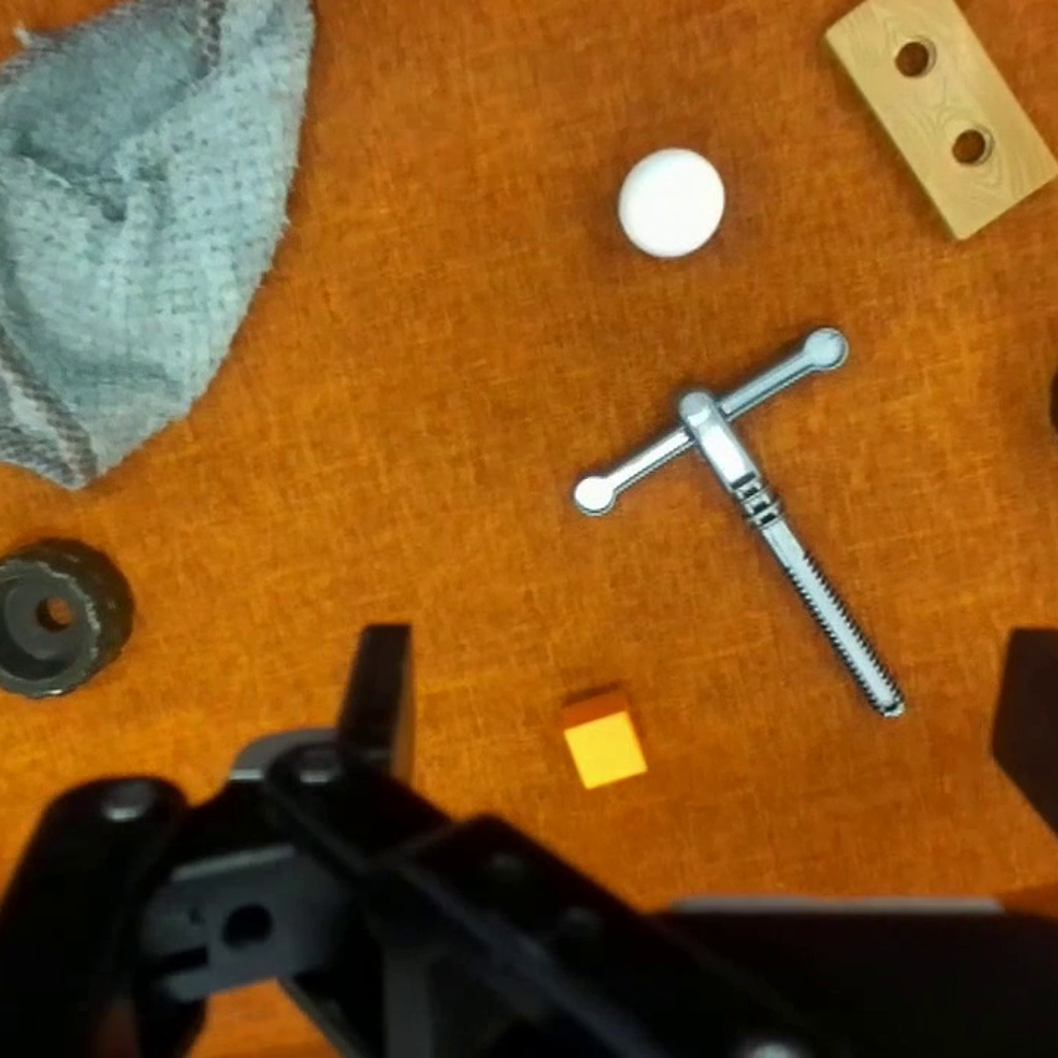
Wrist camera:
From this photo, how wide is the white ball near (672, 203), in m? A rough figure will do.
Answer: 0.04 m
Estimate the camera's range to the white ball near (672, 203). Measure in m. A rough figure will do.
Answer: 0.36 m
